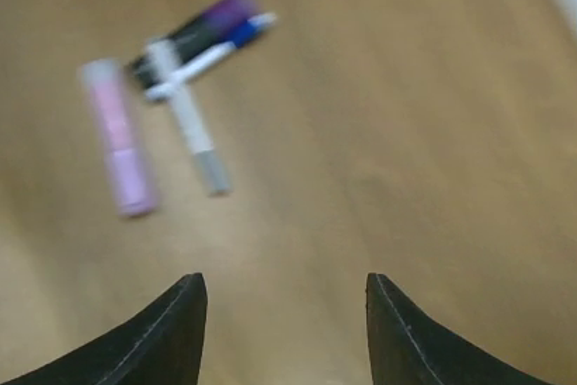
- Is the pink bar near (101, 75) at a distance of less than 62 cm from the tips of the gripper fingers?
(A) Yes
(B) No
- (A) Yes
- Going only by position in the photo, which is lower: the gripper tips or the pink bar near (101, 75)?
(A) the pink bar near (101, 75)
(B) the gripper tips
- (B) the gripper tips
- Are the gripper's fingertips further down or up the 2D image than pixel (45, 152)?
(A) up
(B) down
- (B) down
